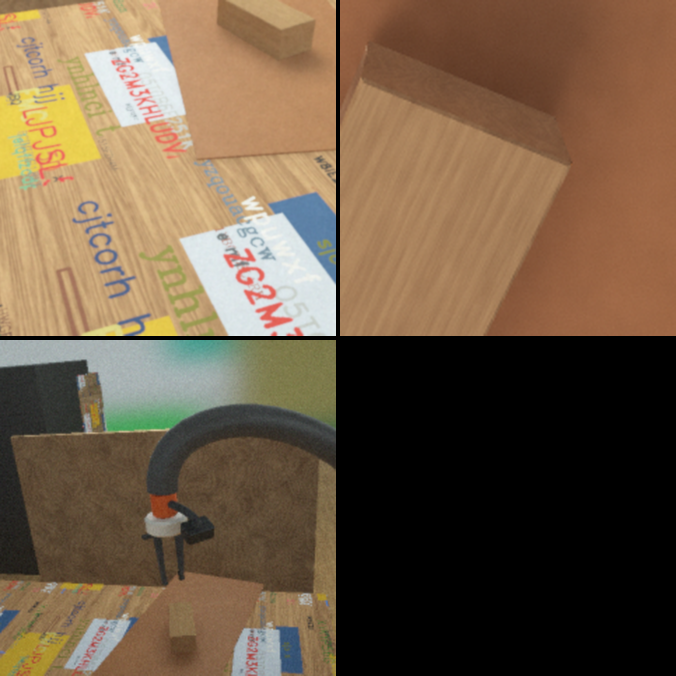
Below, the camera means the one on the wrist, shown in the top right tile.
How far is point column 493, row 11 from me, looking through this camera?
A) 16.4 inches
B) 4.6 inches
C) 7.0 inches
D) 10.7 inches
D
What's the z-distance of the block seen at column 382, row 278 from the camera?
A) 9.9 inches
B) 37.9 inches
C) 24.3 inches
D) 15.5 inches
A
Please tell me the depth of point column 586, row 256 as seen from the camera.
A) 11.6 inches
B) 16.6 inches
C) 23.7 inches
A
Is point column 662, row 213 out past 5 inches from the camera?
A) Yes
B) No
A
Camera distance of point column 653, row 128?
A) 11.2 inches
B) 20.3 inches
A
